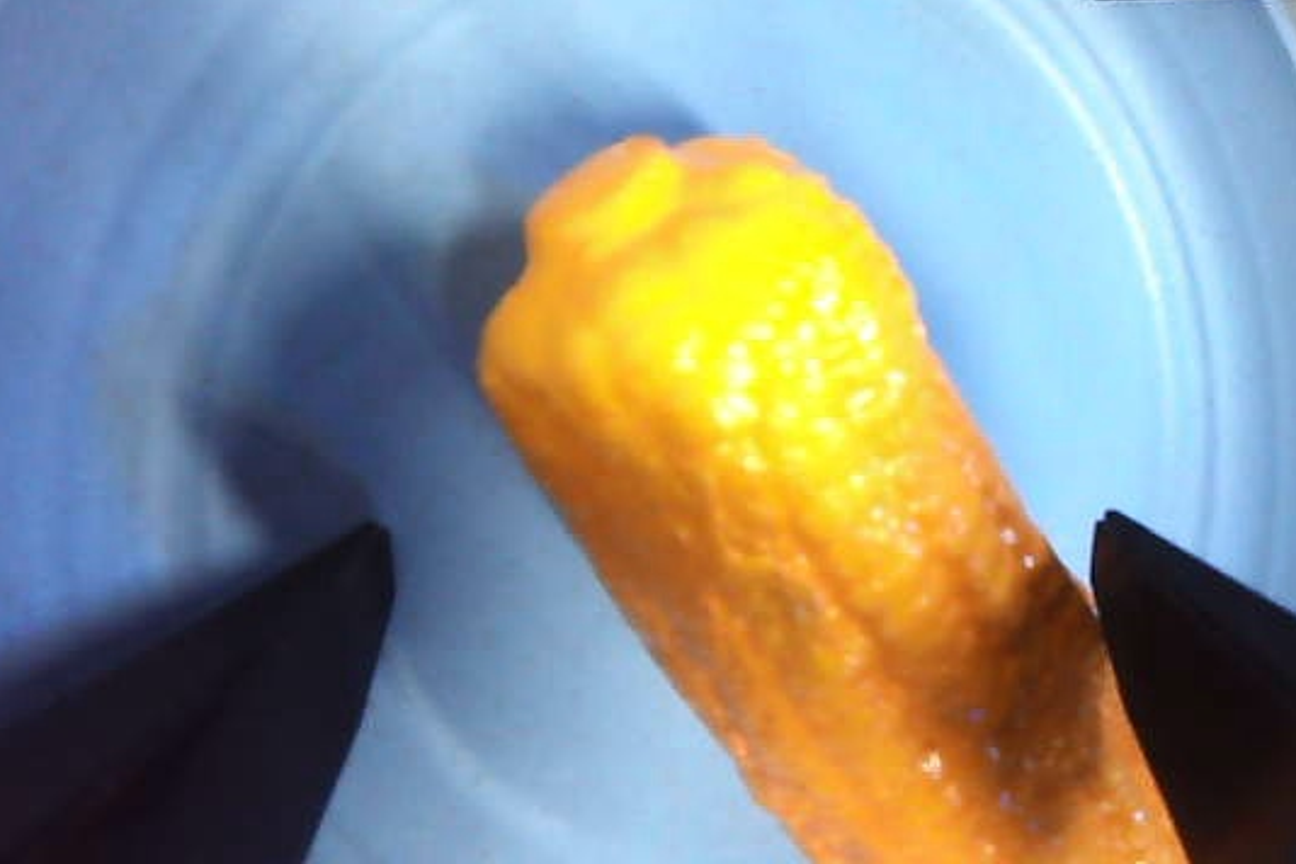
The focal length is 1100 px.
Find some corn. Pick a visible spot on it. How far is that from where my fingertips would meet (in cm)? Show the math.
Where the fingertips would meet: at (755, 547), depth ≈ 12.3 cm
Corn: at (777, 476), depth ≈ 10.8 cm
Forward = object depth - fingertip depth = 10.8 - 12.3 = -1.5 cm
Right of the fingertips ≈ 0.2 cm
Down from the fingertips ≈ -1.1 cm
Total distance = √(forward² + right² + down²) = √((-1.5)² + 0.2² + (-1.1)²) = 1.9 cm
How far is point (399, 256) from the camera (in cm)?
15.3
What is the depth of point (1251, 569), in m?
0.198
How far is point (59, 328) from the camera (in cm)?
12.4
